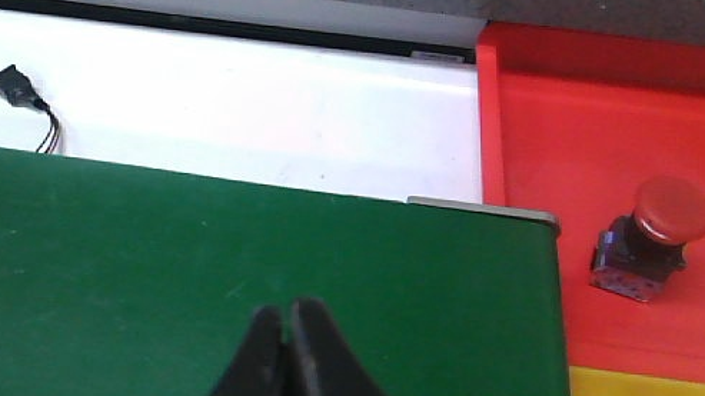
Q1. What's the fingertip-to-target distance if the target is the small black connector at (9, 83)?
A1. 42.2 centimetres

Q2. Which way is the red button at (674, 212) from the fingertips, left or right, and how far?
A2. Right 19.4 centimetres

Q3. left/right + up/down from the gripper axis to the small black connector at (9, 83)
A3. Left 18.8 centimetres / down 4.4 centimetres

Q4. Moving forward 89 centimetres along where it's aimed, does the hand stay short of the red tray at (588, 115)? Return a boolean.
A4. False

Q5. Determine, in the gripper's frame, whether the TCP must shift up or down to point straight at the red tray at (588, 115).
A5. Down

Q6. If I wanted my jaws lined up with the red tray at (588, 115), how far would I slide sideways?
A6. Right 21.0 centimetres

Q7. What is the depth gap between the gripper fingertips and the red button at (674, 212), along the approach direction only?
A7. 22.2 centimetres

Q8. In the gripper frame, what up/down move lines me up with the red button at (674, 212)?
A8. Down 7.4 centimetres

